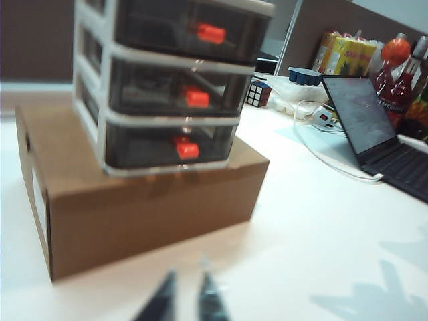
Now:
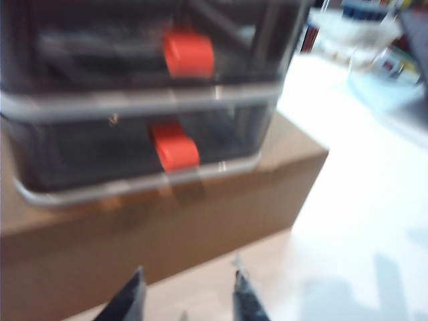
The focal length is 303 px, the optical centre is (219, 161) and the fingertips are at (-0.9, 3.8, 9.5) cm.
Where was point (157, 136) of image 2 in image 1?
[177, 141]
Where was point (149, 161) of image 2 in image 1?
[171, 157]
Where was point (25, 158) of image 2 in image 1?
[112, 146]
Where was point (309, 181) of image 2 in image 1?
[259, 181]
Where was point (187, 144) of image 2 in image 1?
[193, 146]
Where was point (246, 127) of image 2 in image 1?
[221, 141]
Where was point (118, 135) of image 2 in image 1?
[158, 140]
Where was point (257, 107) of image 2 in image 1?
[226, 131]
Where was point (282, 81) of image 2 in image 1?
[238, 117]
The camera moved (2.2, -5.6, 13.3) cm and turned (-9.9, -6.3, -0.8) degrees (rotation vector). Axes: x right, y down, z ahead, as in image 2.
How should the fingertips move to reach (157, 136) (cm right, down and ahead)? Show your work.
Match in image 1: (177, 141)
Lens distortion: small
Corrected for the turn = (177, 141) rotated by (9.9, 6.3, 0.8) degrees = (211, 87)
Shift in x = 211 - 157 = 54 px
Pixels from centre = 211 - 219 = -8 px
Depth = (focal length · move right - pixels from centre · move ahead) / shift = (303 · 2.2 - (-8) · 13.3) / 54 = (666.6 - (-106.4)) / 54 = 773 / 54 = 14.3 cm
Right of the camera = (x - centre x) · depth / focal length = (157 - 219) · 14.3 / 303 = -2.9 cm
Down from the camera = (y - centre y) · depth / focal length = (136 - 161) · 14.3 / 303 = -1.2 cm
From the fingertips = (right, down, depth) - fingertips = (-2.9, -1.2, 14.3) - (-0.9, 3.8, 9.5) = (-2.0, -5.0, 4.8) cm
Between the fingers? no
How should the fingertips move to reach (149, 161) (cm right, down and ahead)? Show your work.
Match in image 1: (171, 157)
Lens distortion: small
Corrected for the turn = (171, 157) rotated by (9.9, 6.3, 0.8) degrees = (205, 104)
Shift in y = 104 - 161 = -57 px
Pixels from centre = 104 - 161 = -57 px
Depth = (focal length · move down - pixels from centre · move ahead) / shift = (303 · (-5.6) - (-57) · 13.3) / (-57) = (-1696.8 - (-758.1)) / (-57) = -938.7 / (-57) = 16.5 cm
Right of the camera = (x - centre x) · depth / focal length = (149 - 219) · 16.5 / 303 = -3.8 cm
Down from the camera = (y - centre y) · depth / focal length = (161 - 161) · 16.5 / 303 = 0.0 cm
From the fingertips = (right, down, depth) - fingertips = (-3.8, 0.0, 16.5) - (-0.9, 3.8, 9.5) = (-2.9, -3.8, 7.0) cm
Between the fingers? no
